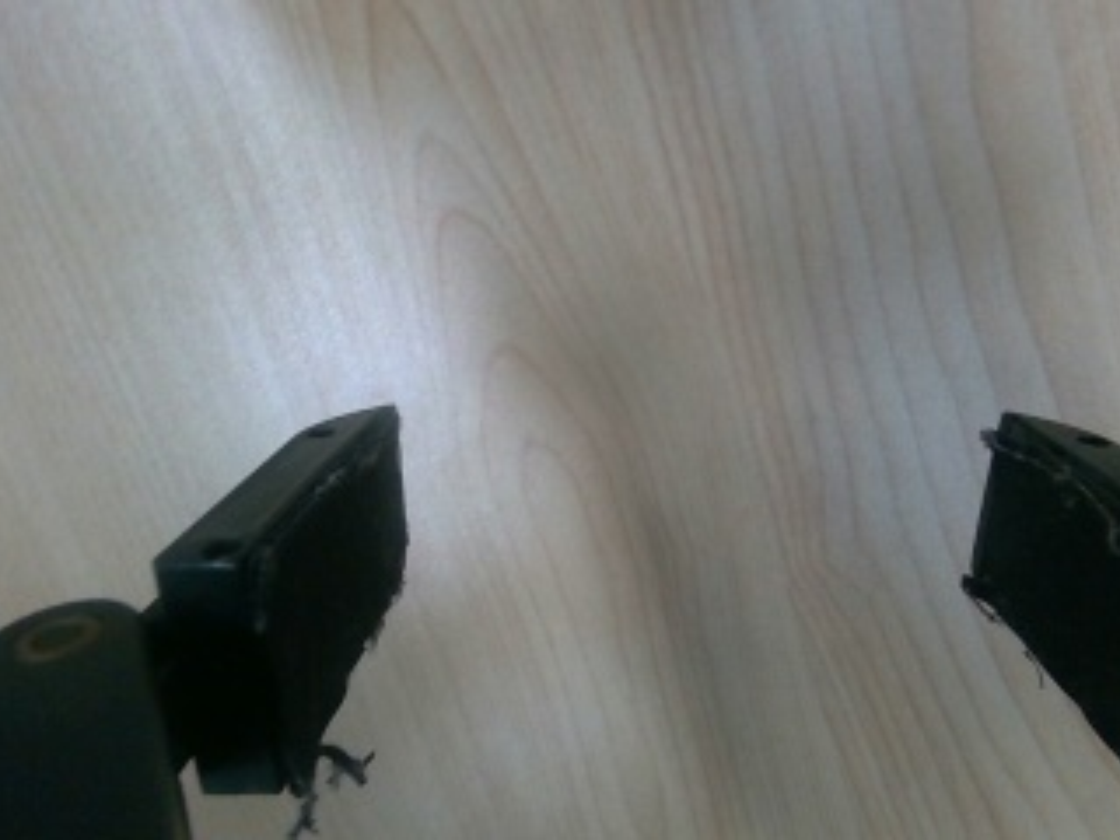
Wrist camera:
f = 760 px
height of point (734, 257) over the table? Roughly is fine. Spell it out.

zero inches

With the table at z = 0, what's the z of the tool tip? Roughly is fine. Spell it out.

two inches

